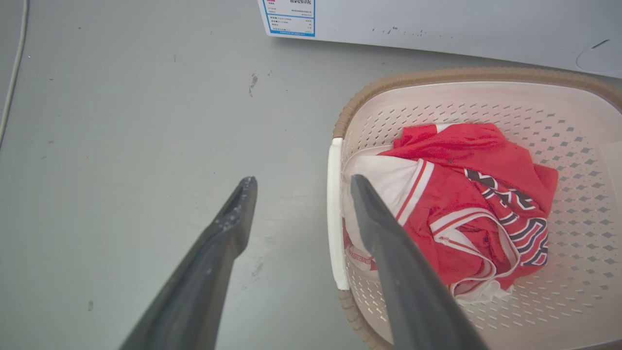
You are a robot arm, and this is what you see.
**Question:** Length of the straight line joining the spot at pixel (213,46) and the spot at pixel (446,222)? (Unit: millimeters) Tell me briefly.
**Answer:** About 464 millimetres apart.

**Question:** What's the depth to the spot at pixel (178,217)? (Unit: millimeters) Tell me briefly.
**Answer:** Roughly 357 millimetres from the viewpoint.

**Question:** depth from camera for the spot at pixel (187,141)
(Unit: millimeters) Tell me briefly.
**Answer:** The depth is 391 millimetres.

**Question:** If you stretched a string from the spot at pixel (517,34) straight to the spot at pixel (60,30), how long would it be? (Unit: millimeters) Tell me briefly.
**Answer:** About 832 millimetres apart.

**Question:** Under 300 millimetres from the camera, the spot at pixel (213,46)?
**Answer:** no

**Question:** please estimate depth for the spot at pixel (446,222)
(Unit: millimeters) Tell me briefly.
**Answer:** About 268 millimetres.

